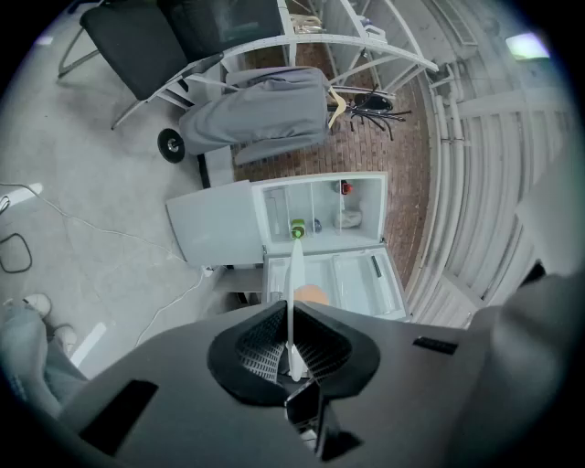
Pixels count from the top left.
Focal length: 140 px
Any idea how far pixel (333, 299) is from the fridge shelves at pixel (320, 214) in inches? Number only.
31.2
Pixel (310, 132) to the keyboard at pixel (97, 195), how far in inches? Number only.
Can't see any keyboard
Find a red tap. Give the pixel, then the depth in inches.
Red tap not visible
